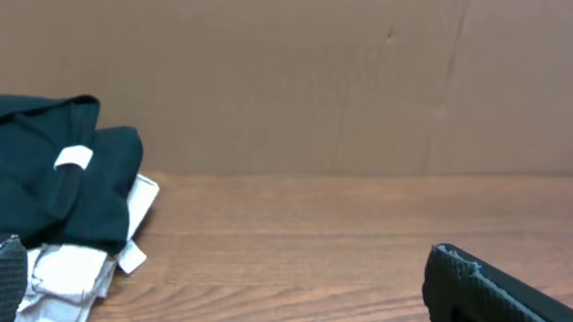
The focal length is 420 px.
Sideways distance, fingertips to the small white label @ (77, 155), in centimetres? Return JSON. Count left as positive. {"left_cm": 15}
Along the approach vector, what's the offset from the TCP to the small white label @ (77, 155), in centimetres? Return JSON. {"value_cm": 29}
